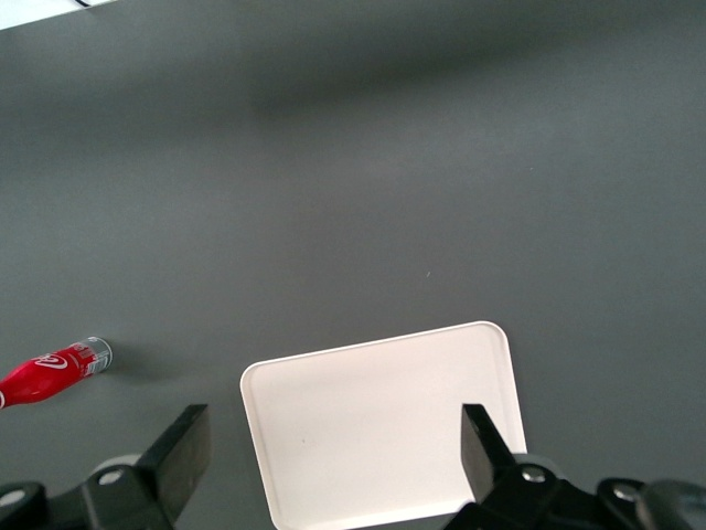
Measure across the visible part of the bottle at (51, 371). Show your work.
True size ≈ 5.2 cm
Opposite edges: (45, 354), (60, 391)
Apparent size = sqrt((60 - 45)^2 + (391 - 354)^2) = 40 px
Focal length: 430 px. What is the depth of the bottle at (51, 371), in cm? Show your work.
Depth = focal length * true size / apparent size = 430 * 5.2 / 40 = 55.9 cm
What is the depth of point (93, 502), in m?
0.089
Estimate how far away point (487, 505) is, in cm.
8.3
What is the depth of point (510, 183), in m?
0.571
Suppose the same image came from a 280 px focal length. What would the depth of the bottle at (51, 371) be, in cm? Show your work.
Depth = focal length * true size / apparent size = 280 * 5.2 / 40 = 36.4 cm
